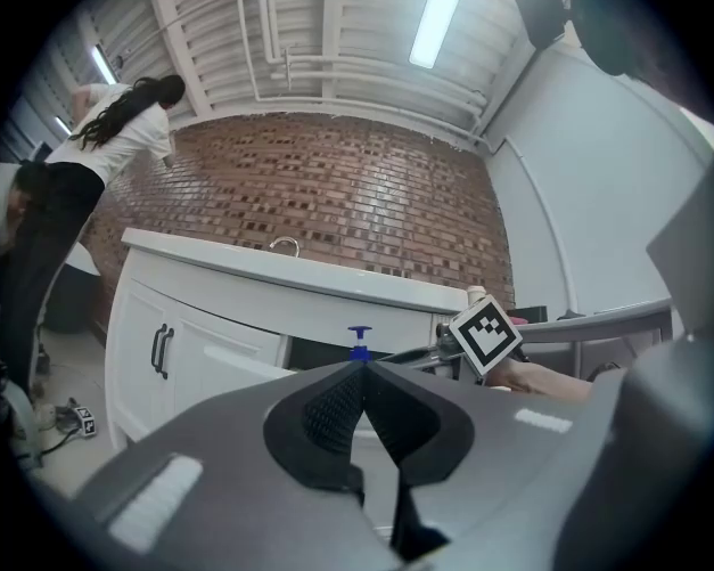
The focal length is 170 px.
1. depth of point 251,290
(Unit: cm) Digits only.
32.1
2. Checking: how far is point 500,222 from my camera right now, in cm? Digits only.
115.5
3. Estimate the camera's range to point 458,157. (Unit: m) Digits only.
1.318
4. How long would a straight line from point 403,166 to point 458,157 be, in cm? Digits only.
76.0
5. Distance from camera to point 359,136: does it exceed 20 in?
yes
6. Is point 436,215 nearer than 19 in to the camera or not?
no
